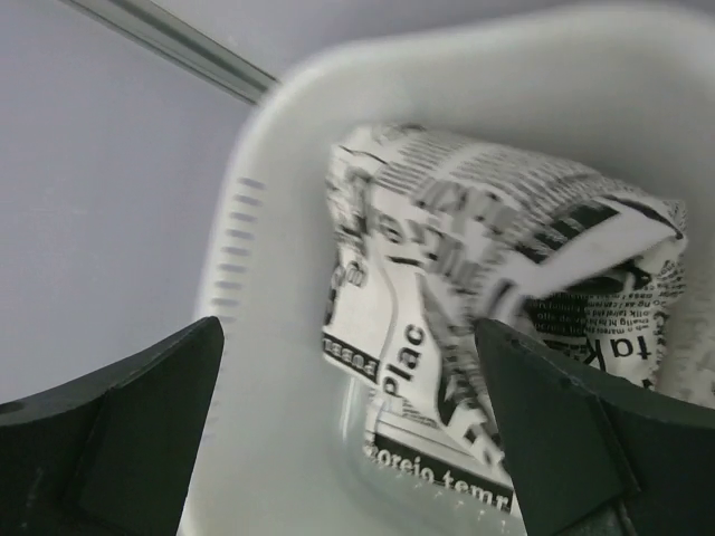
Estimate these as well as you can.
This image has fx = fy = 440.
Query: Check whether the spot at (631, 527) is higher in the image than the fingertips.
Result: No.
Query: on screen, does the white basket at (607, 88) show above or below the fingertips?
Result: In the shot, the white basket at (607, 88) is above the fingertips.
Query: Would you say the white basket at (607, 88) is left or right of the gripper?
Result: I'd say right.
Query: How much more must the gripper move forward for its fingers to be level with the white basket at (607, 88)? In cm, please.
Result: 10.6 cm along the approach axis.
